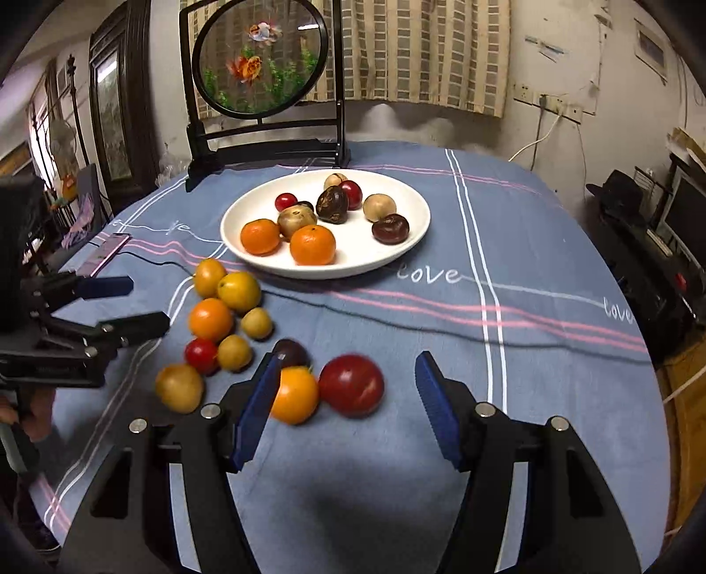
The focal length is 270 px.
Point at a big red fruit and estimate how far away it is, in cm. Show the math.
Location: (352, 384)
Opposite edges: (326, 364), (379, 406)
Apparent span = √((379 − 326)² + (406 − 364)²) = 68 px
Actual span ≈ 4.2 cm
Distance = focal length × actual span ÷ apparent span = 270 × 4.2 ÷ 68 = 16.7 cm
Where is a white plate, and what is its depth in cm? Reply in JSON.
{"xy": [414, 238], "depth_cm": 26.1}
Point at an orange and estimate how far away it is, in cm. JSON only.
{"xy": [293, 395], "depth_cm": 15.2}
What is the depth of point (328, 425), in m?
0.163
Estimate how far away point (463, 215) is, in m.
0.339
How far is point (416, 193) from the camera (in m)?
0.339
